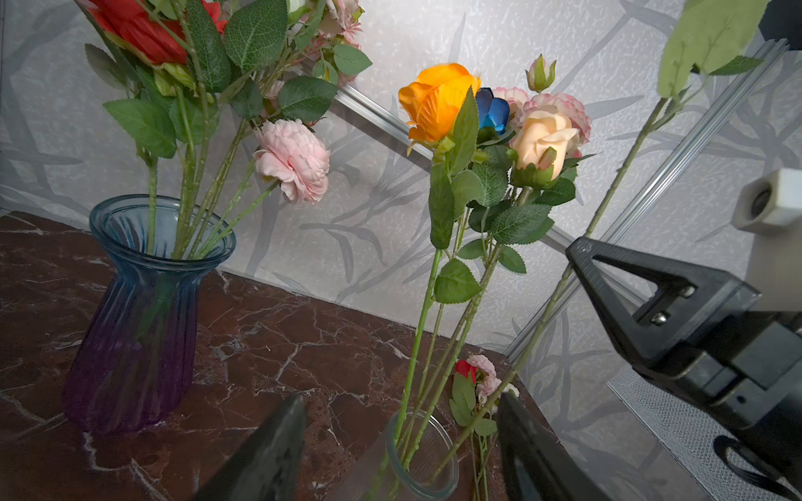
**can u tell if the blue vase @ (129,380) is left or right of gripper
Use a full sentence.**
With the gripper as reference, the blue vase @ (129,380) sits to the left.

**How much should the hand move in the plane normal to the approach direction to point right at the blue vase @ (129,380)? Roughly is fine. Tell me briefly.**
The gripper should go 0.26 m left and 0.14 m down.

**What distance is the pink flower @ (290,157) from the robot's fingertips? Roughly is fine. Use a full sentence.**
The gap from the gripper tips to the pink flower @ (290,157) is around 0.22 m.

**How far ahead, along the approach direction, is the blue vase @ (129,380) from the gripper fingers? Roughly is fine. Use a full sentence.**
Along the tool axis, the blue vase @ (129,380) sits beyond the tool tip by 0.13 m.

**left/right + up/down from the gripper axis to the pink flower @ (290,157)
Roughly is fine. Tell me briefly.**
Move 0.09 m left and 0.04 m up.

